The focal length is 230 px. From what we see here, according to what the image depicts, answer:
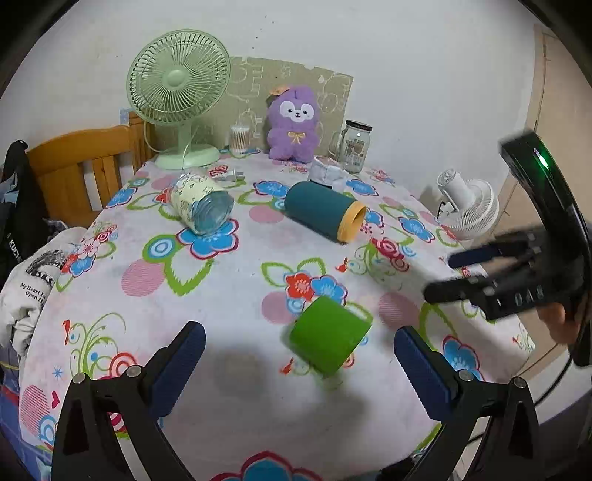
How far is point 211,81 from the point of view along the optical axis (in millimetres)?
322

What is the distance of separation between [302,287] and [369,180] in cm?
44.5

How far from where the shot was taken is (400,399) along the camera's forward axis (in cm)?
15.7

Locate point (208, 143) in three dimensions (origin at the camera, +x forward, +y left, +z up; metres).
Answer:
(0.573, 0.263, 0.337)

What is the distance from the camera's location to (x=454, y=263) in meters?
0.205

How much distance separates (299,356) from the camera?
182 mm

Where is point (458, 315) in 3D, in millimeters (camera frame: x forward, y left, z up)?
(244, -217, -77)

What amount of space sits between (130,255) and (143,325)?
11.2 centimetres

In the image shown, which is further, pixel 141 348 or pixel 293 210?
pixel 293 210

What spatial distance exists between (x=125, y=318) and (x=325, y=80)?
715mm

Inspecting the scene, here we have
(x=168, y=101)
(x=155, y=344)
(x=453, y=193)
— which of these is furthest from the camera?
(x=453, y=193)

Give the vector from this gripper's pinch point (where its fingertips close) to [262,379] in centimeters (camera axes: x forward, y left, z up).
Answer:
(3.0, 2.8, -6.1)

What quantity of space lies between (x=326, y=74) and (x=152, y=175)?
54.6 cm

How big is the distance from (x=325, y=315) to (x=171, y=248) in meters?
0.207

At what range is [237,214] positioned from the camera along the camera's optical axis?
0.332 metres

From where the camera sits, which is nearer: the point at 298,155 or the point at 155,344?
the point at 155,344

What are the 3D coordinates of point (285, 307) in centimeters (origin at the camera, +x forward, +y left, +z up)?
(22.0, 1.2, -4.8)

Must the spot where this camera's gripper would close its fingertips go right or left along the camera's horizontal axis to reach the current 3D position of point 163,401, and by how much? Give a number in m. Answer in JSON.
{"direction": "left", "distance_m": 0.050}

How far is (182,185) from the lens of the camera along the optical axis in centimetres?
25.4

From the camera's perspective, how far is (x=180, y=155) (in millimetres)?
453

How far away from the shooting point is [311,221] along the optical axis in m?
0.317

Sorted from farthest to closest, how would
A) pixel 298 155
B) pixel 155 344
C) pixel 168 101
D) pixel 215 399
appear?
pixel 298 155, pixel 168 101, pixel 155 344, pixel 215 399

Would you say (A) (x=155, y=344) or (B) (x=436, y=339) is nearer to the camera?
(A) (x=155, y=344)

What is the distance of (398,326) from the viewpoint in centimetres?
22.1

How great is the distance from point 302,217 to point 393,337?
0.202 meters

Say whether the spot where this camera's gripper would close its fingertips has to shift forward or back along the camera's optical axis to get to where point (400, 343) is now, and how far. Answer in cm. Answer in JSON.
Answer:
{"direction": "back", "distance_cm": 2.8}

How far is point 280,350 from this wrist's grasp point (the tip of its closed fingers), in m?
0.071
